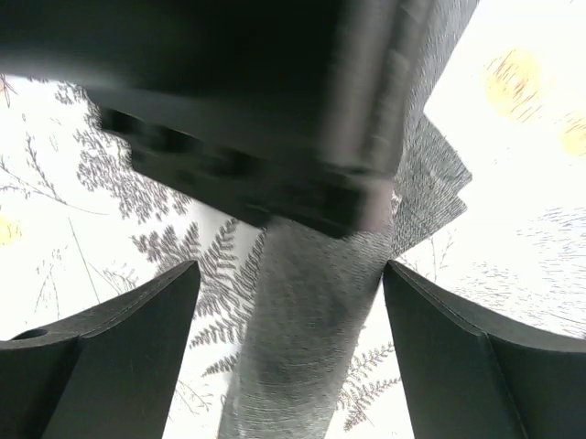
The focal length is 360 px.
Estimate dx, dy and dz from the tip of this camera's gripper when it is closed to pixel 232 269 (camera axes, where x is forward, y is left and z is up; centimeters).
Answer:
(2.9, 2.9, -0.4)

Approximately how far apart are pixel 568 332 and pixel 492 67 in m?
0.140

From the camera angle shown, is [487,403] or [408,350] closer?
[487,403]

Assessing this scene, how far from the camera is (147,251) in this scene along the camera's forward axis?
17.7cm

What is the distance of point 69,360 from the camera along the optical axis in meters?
0.064

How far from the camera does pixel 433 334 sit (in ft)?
0.316

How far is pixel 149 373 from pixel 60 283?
113mm

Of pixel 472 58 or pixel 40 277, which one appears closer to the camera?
pixel 472 58

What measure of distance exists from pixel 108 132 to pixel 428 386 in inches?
4.29

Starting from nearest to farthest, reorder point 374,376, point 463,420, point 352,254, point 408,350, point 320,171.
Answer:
1. point 320,171
2. point 463,420
3. point 408,350
4. point 352,254
5. point 374,376

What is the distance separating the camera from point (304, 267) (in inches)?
5.41

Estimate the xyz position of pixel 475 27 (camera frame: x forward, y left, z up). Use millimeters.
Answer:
(152, -78, 84)

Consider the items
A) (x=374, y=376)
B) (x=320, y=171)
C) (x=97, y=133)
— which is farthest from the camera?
(x=374, y=376)

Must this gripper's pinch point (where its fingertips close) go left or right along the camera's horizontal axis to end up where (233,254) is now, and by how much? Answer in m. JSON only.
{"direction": "left", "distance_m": 0.028}

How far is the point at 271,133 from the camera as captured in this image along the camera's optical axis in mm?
58

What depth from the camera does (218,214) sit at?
0.172 m

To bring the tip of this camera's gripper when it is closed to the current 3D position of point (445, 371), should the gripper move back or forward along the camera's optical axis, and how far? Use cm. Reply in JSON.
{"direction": "back", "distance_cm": 6.0}

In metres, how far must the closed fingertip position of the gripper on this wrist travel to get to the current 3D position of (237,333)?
0.060

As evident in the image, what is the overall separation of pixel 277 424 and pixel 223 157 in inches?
5.10

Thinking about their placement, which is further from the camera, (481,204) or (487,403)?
(481,204)

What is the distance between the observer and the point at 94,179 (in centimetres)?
16.9

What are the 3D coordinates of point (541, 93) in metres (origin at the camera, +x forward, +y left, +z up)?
(0.158, -0.110, 0.058)

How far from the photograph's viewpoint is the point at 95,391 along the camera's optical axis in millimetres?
73

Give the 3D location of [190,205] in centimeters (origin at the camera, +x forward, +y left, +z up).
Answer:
(17.1, 4.9, 0.9)

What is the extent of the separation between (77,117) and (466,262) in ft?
0.644

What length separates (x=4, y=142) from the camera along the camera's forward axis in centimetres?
16.5

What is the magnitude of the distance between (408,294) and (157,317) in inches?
3.09
